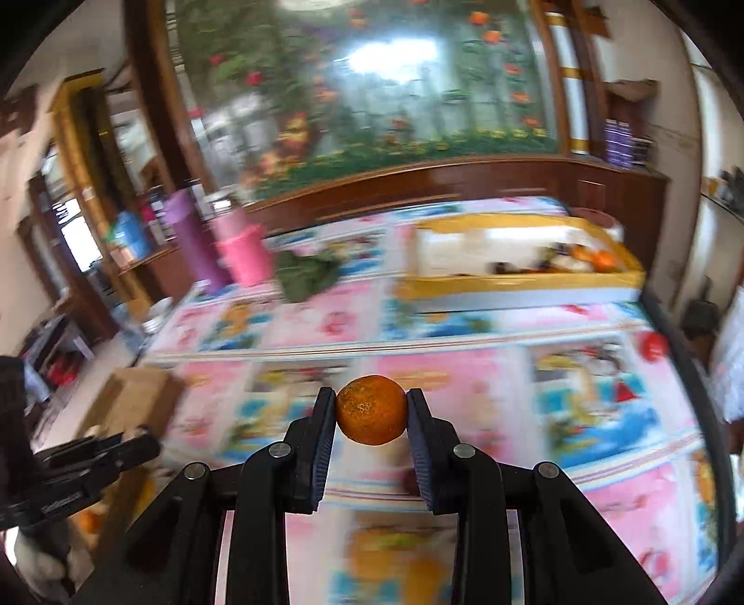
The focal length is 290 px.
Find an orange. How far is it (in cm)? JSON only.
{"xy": [370, 406], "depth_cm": 10.9}
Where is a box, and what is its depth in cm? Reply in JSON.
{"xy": [468, 240], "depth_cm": 39.5}
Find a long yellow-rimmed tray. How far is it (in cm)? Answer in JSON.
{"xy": [561, 288], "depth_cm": 25.5}
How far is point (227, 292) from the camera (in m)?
0.52
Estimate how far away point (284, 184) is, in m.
1.26
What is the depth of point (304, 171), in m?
1.23
